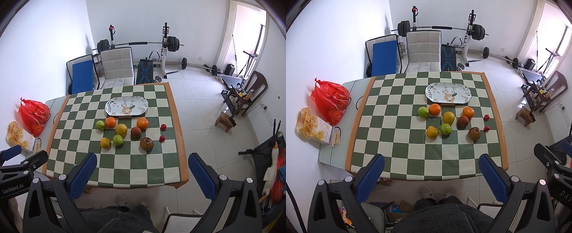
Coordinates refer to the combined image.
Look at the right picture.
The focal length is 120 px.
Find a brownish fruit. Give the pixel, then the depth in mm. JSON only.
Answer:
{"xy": [463, 121], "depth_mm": 538}

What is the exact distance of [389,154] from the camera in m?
0.504

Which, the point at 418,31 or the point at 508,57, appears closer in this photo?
the point at 418,31

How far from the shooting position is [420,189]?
0.966 m

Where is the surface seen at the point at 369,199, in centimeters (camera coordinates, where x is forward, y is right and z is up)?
(89.9, -66.4, -91.3)

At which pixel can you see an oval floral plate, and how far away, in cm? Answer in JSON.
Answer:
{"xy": [448, 92], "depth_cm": 67.4}

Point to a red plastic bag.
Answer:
(330,98)

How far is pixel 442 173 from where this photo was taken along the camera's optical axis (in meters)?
0.462

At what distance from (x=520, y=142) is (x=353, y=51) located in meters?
2.329

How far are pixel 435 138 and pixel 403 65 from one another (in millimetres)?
1251

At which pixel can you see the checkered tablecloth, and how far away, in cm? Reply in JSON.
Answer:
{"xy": [400, 143], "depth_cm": 53.3}

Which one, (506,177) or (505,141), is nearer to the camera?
(506,177)

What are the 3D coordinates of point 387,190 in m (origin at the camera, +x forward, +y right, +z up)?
(0.977, -0.448, -0.772)

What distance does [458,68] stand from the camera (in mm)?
1741

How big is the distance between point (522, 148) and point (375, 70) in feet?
7.036

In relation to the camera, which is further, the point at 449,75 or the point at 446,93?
the point at 449,75

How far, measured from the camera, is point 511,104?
1525 millimetres

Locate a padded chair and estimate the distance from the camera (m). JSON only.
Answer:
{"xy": [423, 49], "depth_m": 1.193}

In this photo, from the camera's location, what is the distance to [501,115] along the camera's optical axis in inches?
55.96

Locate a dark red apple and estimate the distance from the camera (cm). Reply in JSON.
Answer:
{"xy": [474, 133], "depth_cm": 50.0}

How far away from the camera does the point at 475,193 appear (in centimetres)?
94.2

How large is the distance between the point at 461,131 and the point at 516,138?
127.3 centimetres

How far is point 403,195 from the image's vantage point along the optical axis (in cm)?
95.3
